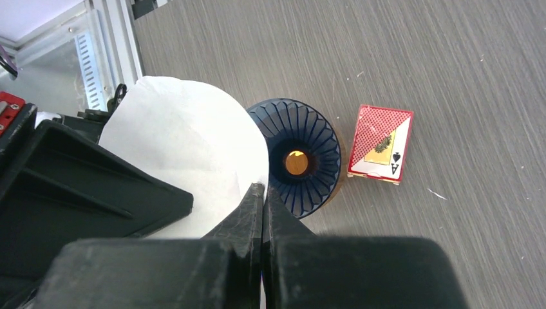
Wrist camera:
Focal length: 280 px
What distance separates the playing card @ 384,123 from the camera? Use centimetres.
Depth: 35.4 centimetres.
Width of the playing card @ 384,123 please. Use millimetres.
I'd put it at 64 millimetres.
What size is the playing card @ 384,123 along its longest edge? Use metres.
Estimated 0.090 metres.
